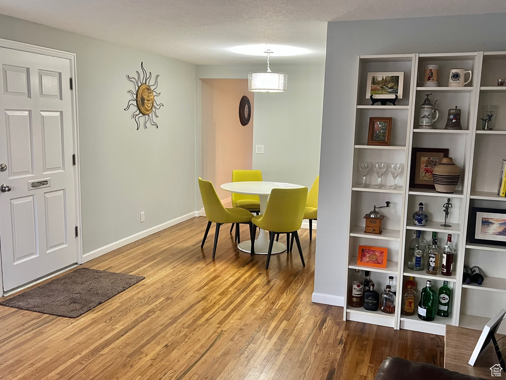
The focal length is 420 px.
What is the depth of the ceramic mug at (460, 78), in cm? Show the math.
Opposite edges: (449, 77), (471, 77)
Real span ≈ 15.2 cm
Span in pixels = 471 - 449 = 22 px
Depth = focal length · real span / span in pixels = 420 · 15.2 / 22 = 290.2 cm
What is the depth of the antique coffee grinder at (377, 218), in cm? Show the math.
Opposite edges: (386, 201), (376, 233)
Real span ≈ 25.1 cm
Span in pixels = √((386 - 376)² + (233 - 201)²) = 34 px
Depth = focal length · real span / span in pixels = 420 · 25.1 / 34 = 310.1 cm
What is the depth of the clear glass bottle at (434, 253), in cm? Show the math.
Opposite edges: (435, 231), (432, 274)
Real span ≈ 30.3 cm
Span in pixels = √((435 - 432)² + (274 - 231)²) = 43 px
Depth = focal length · real span / span in pixels = 420 · 30.3 / 43 = 296.0 cm
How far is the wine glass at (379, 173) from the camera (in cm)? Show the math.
Opposite edges: (380, 162), (377, 188)
Real span ≈ 19.7 cm
Span in pixels = √((380 - 377)² + (188 - 162)²) = 26 px
Depth = focal length · real span / span in pixels = 420 · 19.7 / 26 = 318.2 cm
